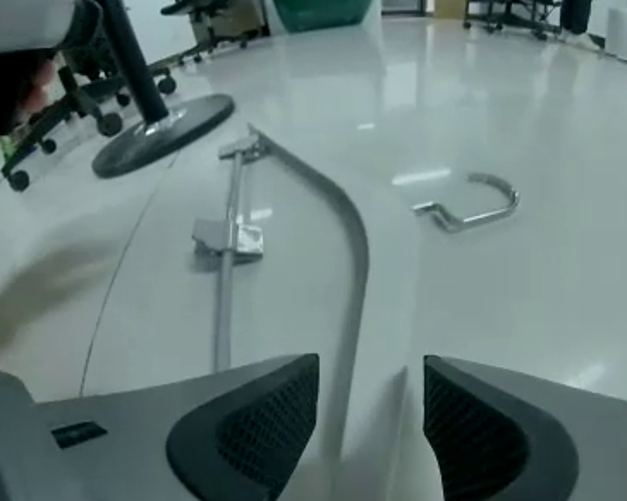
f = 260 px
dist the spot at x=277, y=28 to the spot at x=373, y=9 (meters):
2.09
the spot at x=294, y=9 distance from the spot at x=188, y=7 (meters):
2.03
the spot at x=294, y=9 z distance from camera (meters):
3.25
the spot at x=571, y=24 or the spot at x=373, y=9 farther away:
spot at x=373, y=9
